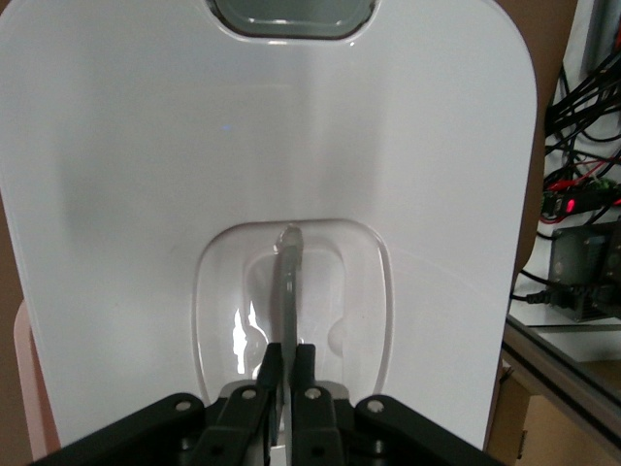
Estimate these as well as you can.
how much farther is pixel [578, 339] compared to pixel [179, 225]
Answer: roughly 420 millimeters
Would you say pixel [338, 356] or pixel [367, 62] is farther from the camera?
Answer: pixel [338, 356]
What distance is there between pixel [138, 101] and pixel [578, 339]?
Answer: roughly 679 millimeters
